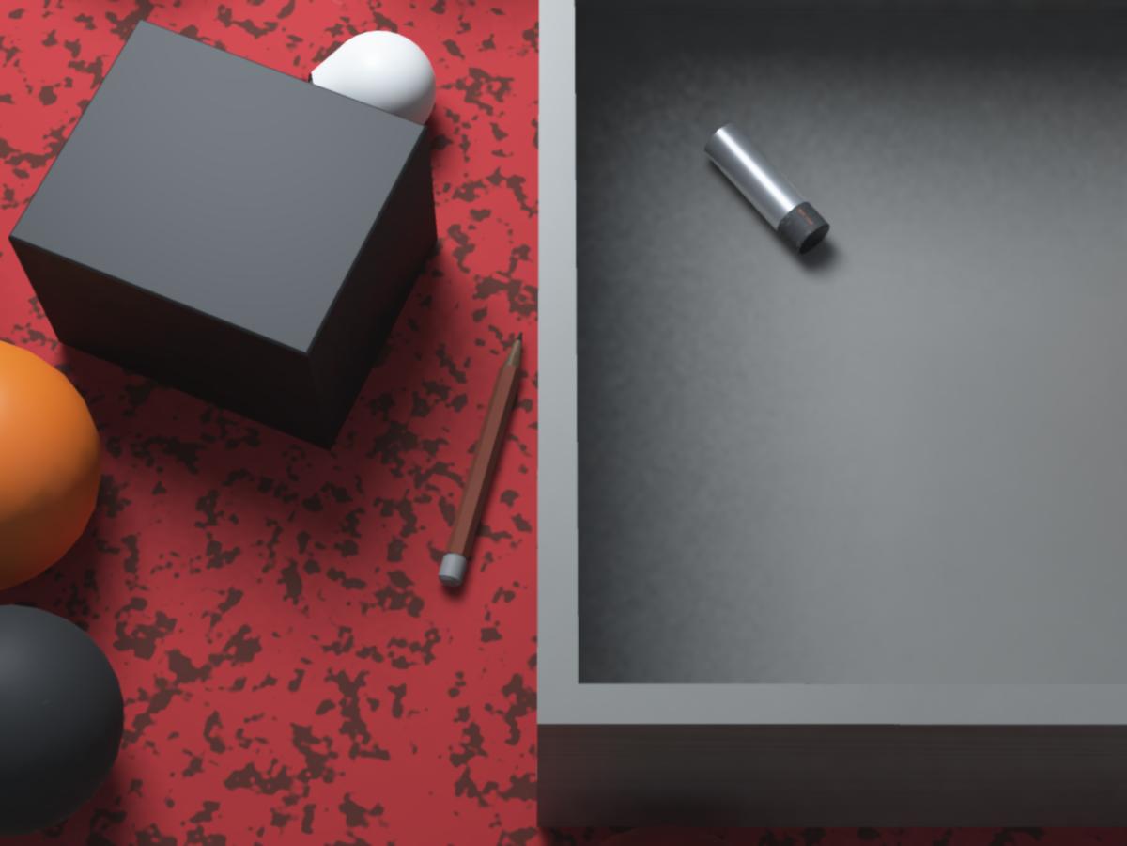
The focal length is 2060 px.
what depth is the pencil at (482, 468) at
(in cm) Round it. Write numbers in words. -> Sixty-six centimetres
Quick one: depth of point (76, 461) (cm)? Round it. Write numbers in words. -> Sixty-one centimetres
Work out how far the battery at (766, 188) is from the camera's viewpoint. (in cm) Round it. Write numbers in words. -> Sixty-nine centimetres
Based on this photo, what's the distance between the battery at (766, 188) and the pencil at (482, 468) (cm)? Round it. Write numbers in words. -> Fourteen centimetres
